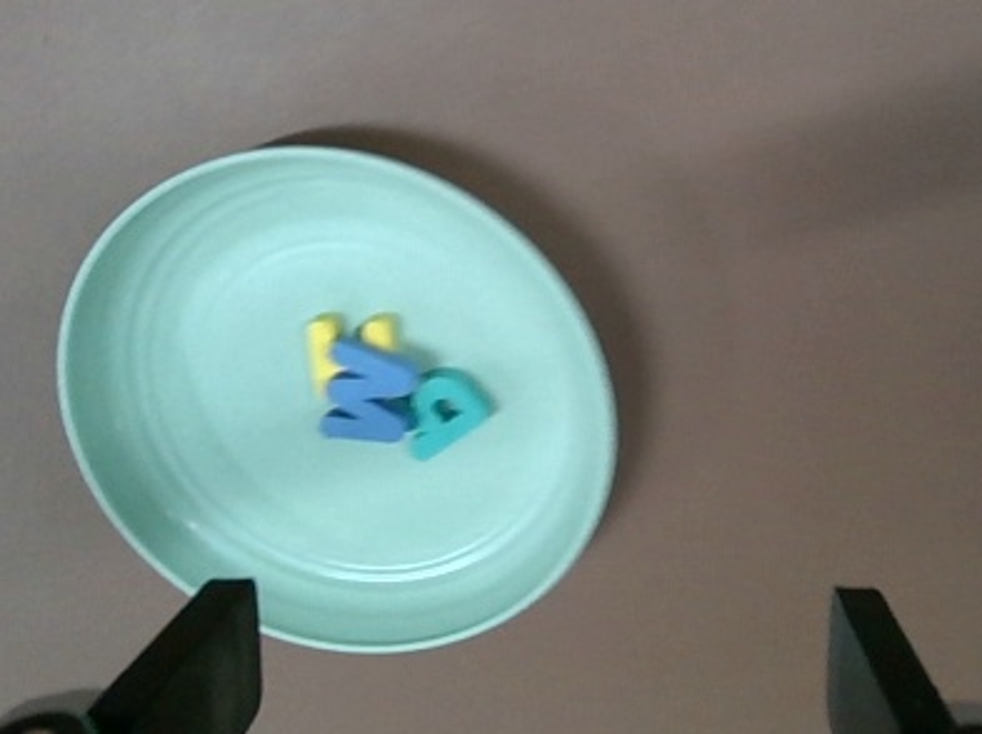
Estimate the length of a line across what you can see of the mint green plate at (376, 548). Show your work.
True size ≈ 19.8 cm
Edges: (80, 269), (594, 526)
Size in pixels = √((594 − 80)² + (526 − 269)²) = 575 px
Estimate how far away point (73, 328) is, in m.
0.338
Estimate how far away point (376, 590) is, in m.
0.382
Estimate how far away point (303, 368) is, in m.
0.359
